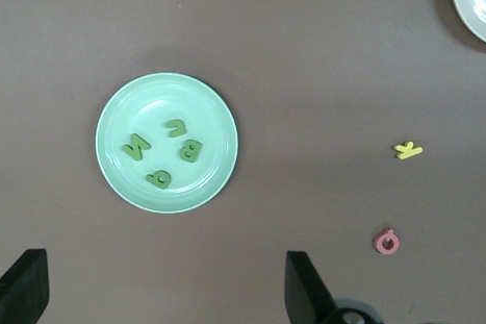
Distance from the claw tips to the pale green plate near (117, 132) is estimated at 17.0 inches.
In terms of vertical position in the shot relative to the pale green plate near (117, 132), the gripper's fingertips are further down.
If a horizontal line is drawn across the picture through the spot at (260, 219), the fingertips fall below it.
